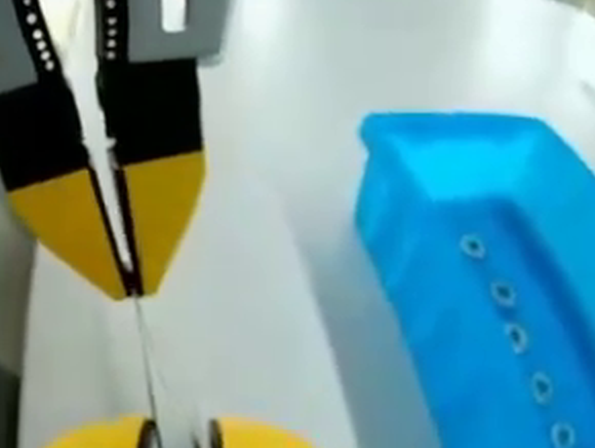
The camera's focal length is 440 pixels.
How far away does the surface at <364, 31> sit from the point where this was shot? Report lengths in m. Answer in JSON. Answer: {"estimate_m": 0.415}
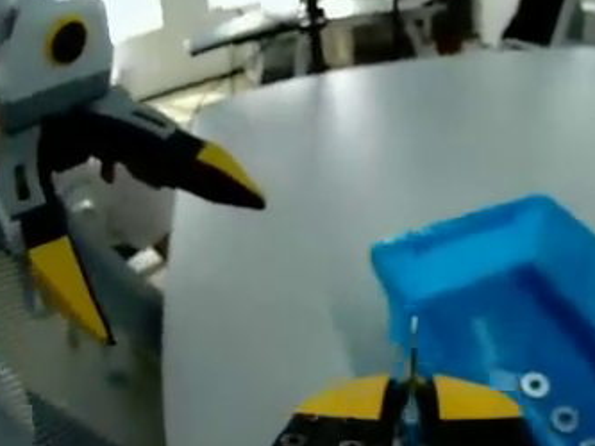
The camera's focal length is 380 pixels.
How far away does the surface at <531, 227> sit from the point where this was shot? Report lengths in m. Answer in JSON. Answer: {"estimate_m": 0.207}
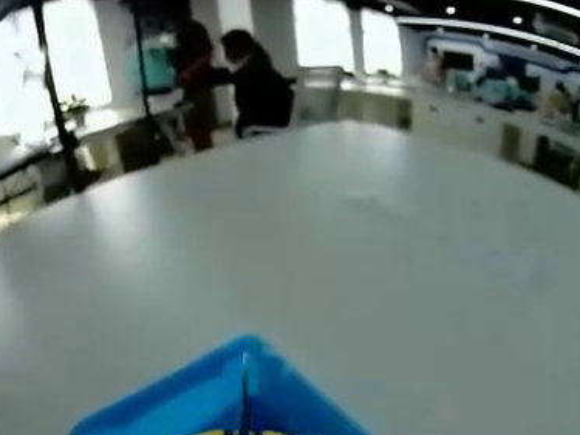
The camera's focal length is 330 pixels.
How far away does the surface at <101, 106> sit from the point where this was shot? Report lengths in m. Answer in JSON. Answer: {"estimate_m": 3.455}
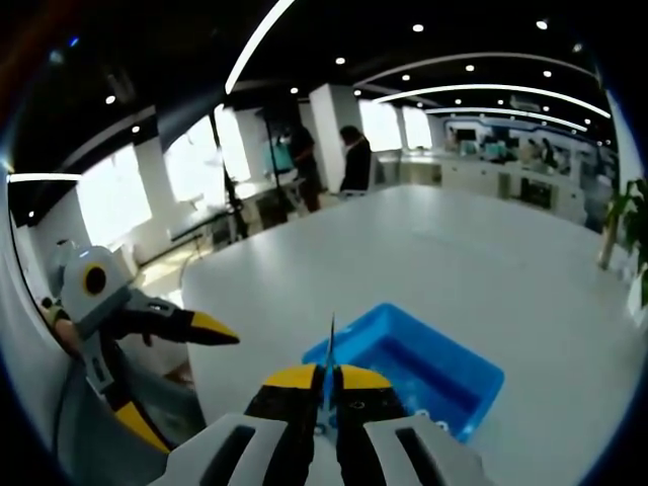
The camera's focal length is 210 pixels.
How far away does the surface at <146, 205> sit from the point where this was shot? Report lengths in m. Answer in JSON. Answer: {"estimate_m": 2.881}
